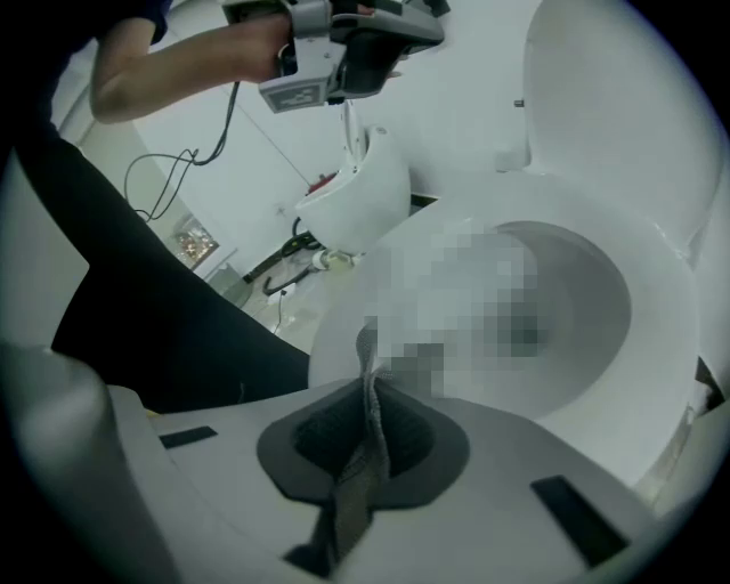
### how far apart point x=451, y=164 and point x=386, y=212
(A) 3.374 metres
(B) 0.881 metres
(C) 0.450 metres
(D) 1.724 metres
C

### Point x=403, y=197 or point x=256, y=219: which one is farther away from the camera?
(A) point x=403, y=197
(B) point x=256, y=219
B

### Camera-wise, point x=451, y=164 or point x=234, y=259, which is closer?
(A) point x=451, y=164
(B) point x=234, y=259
A

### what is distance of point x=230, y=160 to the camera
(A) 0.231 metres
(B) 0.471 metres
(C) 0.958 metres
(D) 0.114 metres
C

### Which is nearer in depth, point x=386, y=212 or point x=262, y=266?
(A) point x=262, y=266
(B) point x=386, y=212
B

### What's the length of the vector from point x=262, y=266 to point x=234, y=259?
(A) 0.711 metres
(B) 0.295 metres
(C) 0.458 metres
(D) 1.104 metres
B

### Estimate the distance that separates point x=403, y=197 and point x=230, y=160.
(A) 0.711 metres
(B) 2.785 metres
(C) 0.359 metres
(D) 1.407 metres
D

